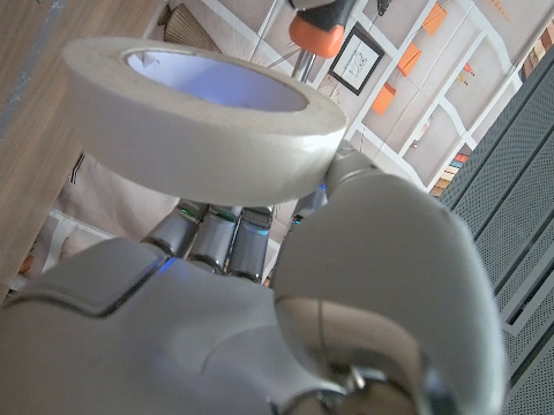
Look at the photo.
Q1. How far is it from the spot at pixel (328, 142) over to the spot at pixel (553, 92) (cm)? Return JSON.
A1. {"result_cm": 199}

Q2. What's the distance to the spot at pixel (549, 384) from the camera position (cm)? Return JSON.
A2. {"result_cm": 94}

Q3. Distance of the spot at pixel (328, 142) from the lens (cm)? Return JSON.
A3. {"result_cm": 9}

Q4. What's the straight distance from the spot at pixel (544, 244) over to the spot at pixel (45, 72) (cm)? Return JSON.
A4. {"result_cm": 164}

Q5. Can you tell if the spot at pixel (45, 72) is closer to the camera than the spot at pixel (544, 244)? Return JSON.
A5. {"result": true}

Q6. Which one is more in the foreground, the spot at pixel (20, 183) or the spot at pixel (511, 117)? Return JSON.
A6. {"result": "spot at pixel (20, 183)"}

